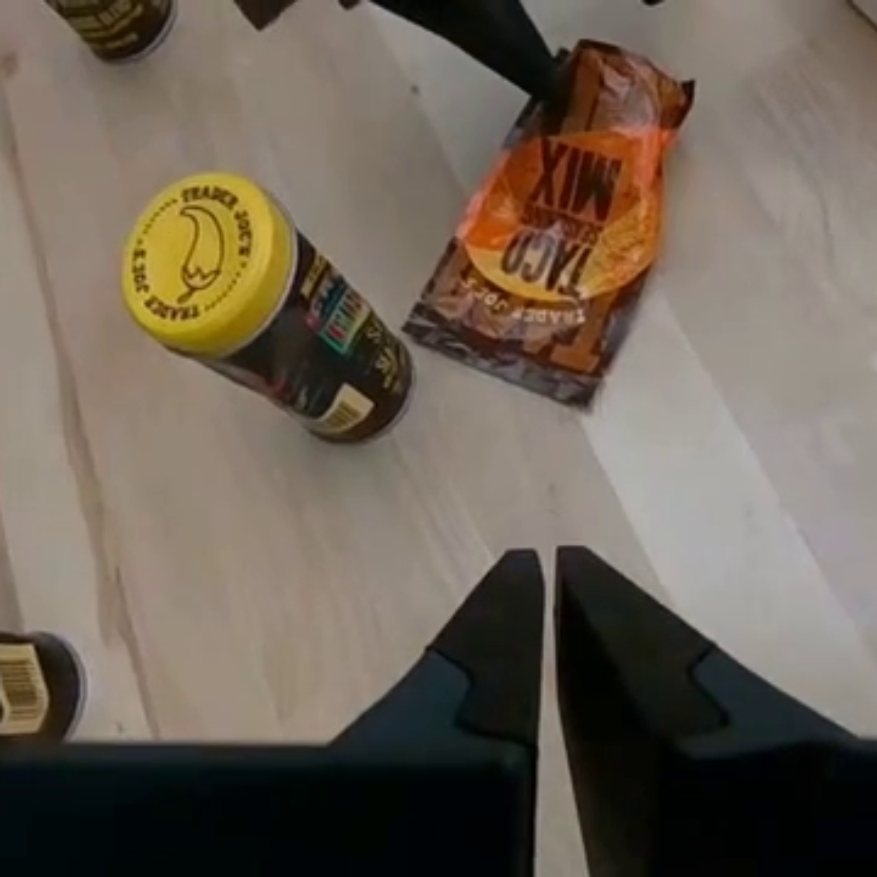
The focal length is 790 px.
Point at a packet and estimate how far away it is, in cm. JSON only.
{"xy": [522, 313], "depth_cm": 29.1}
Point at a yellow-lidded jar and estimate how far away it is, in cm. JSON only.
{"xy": [239, 300], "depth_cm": 19.5}
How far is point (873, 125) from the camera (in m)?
0.278
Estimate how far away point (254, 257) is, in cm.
19.6
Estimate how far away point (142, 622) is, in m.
0.300
